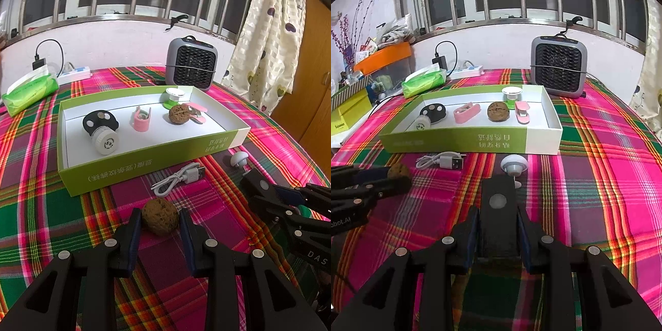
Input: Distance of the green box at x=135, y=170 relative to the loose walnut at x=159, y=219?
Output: Estimated: 2.2in.
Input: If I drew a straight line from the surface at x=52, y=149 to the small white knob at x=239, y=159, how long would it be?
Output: It comes to 9.0in.
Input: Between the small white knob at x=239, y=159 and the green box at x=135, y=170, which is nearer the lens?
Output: That would be the green box.
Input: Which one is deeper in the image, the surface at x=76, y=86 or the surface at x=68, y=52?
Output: The surface at x=68, y=52, I'd say.
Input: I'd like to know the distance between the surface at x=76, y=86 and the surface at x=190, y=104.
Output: Estimated: 11.0in.
